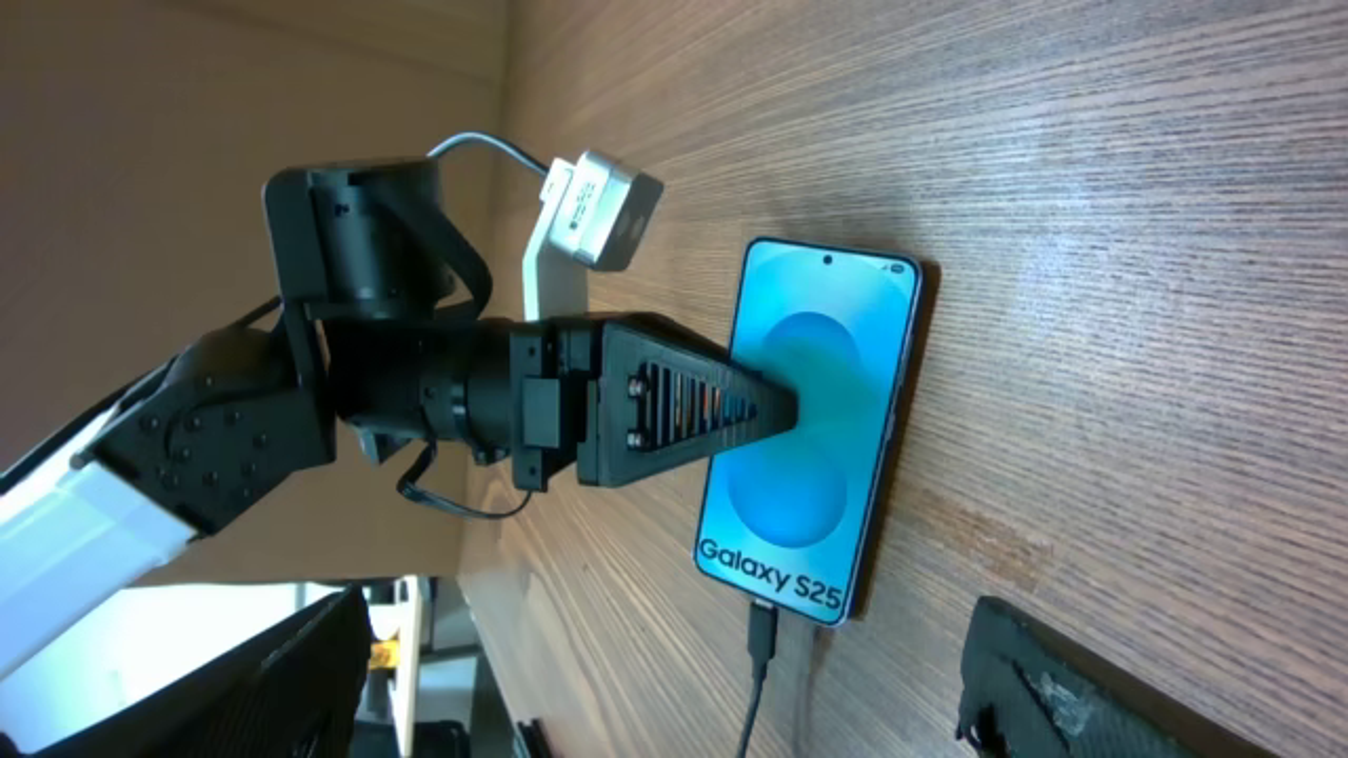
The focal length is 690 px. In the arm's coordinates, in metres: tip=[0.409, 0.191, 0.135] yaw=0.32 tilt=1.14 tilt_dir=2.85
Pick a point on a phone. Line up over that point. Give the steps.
Phone: pixel (826, 312)
Where the gripper would land: (1193, 558)
Offset right in the picture ~ -0.107 m
Offset up in the picture ~ 0.079 m
Picture right, in the arm's axes = (cos(yaw), sin(yaw)) = (cos(0.32), sin(0.32)) = (0.949, 0.315)
Picture up, in the arm's axes = (-sin(yaw), cos(yaw)) = (-0.315, 0.949)
Move = offset right * picture right + offset up * picture up = -0.107 * (0.949, 0.315) + 0.079 * (-0.315, 0.949) = (-0.126, 0.041) m
New position = tip + move = (0.409, 0.191) + (-0.126, 0.041) = (0.283, 0.232) m
Length of the move = sqrt((-0.126)**2 + 0.041**2) = 0.133 m
Lined up before moving (within 0.02 m)? 0.133 >= 0.02, so no
